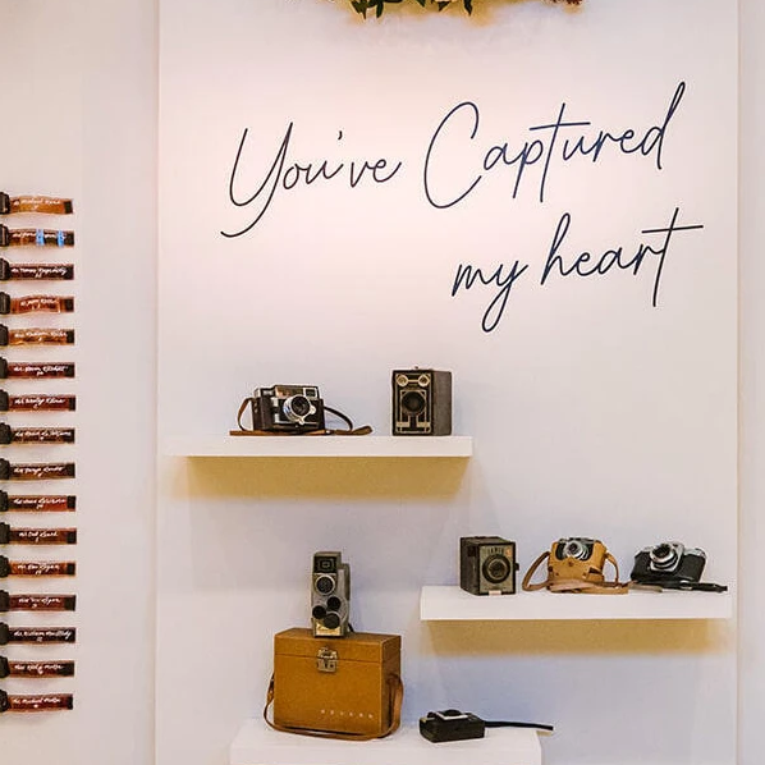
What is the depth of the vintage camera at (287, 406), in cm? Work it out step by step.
Endpoints: (250, 410), (324, 410)
Physical size ≈ 18.8 cm
Size in pixels = 324 - 250 = 74 px
Focal length ≈ 1200 px
Depth = focal length × physical size / size in pixels = 1200 × 18.8 / 74 = 304.9 cm
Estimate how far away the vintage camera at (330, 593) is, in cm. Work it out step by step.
Endpoints: (329, 551), (331, 636)
Physical size ≈ 21.8 cm
Size in pixels = √((331 - 329)² + (636 - 551)²) = 85 px
Depth = focal length × physical size / size in pixels = 1200 × 21.8 / 85 = 307.8 cm
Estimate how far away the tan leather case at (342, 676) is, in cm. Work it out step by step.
Endpoints: (270, 683), (402, 683)
Physical size ≈ 33.6 cm
Size in pixels = 402 - 270 = 132 px
Depth = focal length × physical size / size in pixels = 1200 × 33.6 / 132 = 305.5 cm
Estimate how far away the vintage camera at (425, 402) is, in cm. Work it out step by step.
Endpoints: (421, 368), (421, 436)
Physical size ≈ 17.1 cm
Size in pixels = 436 - 368 = 68 px
Depth = focal length × physical size / size in pixels = 1200 × 17.1 / 68 = 301.8 cm
